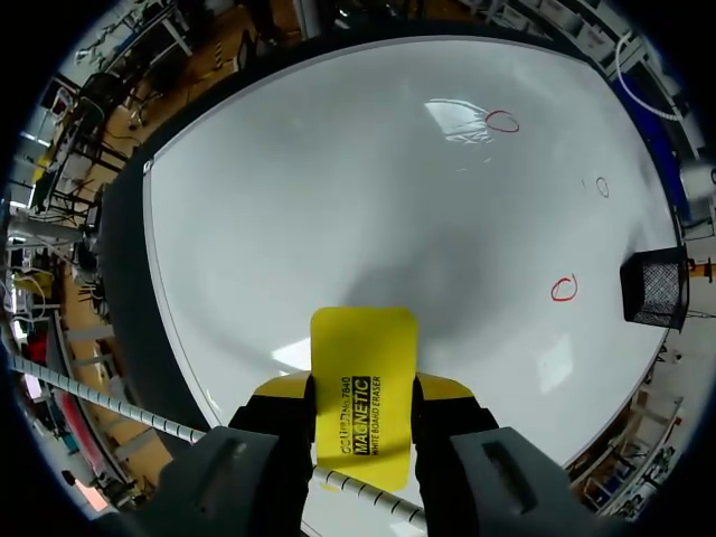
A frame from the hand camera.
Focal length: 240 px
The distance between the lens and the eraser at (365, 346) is 9.5cm.
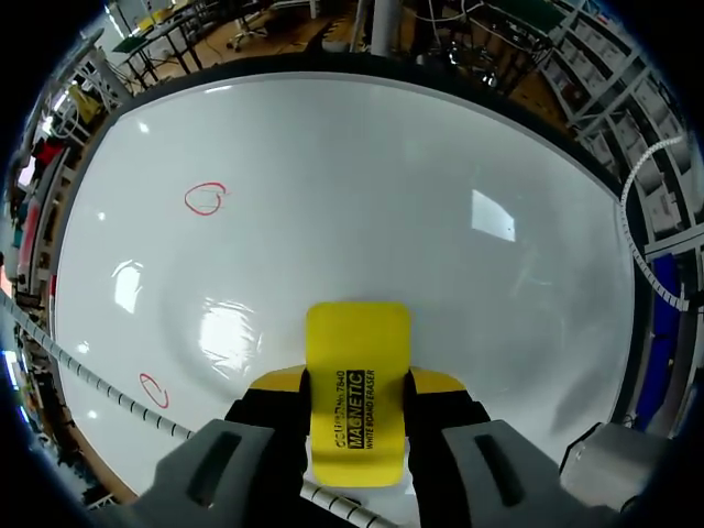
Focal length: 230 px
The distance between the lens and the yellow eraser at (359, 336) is 9.8cm.
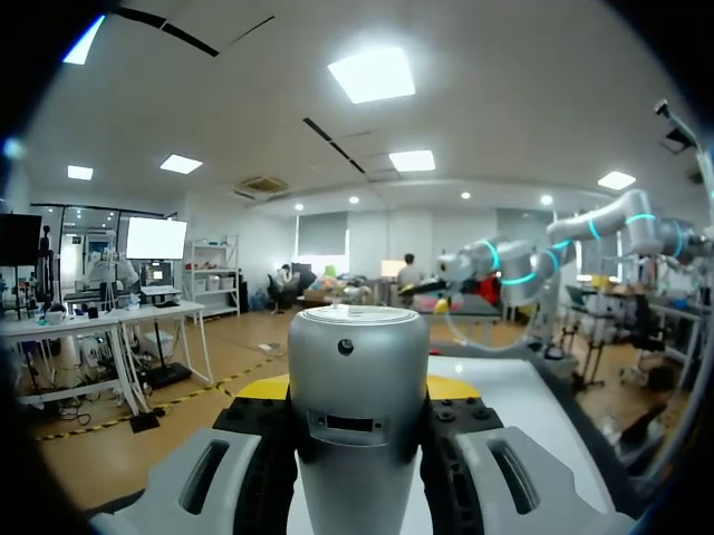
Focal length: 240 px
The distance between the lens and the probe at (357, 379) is 6.8cm.
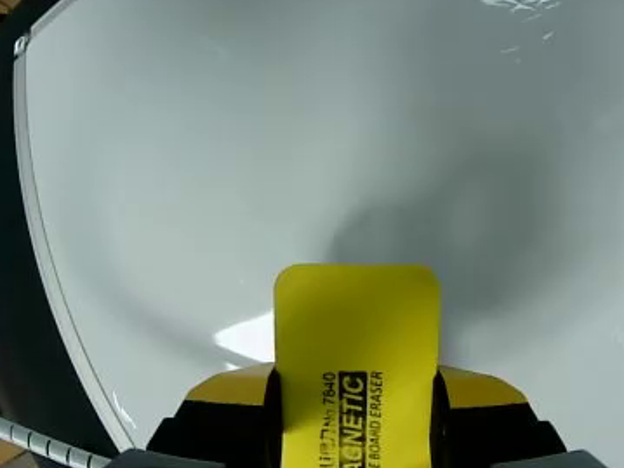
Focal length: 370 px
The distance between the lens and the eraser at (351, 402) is 9.6cm.
